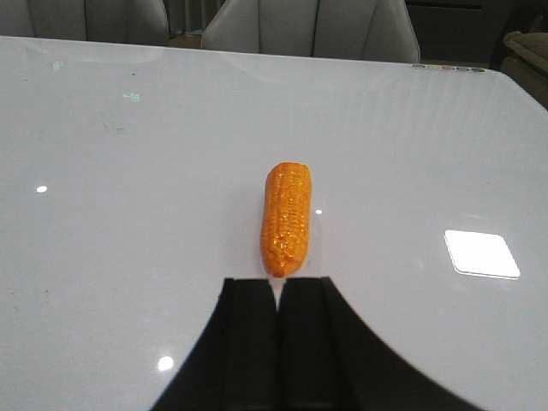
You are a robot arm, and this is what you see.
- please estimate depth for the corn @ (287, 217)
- 33.7 centimetres
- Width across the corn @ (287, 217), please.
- 3.8 centimetres
